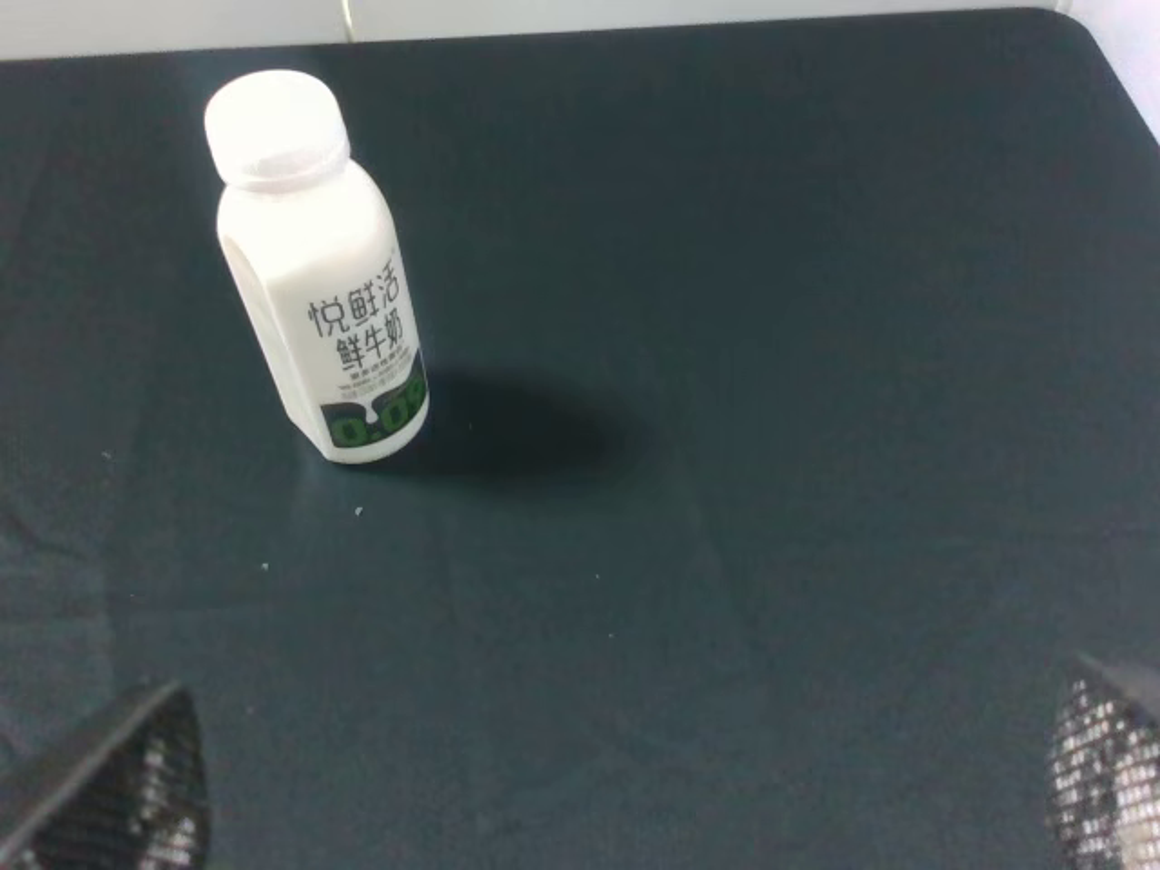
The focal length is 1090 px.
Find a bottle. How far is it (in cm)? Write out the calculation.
Position in the image: (309, 240)
Edges: (242, 295), (395, 234)
Apparent size = sqrt((395 - 242)^2 + (295 - 234)^2) = 165 px
Physical size: about 5.8 cm
Depth = focal length * physical size / apparent size = 1090 * 5.8 / 165 = 38.3 cm
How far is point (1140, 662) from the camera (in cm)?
39.5
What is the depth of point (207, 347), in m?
0.49
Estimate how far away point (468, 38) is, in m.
0.65
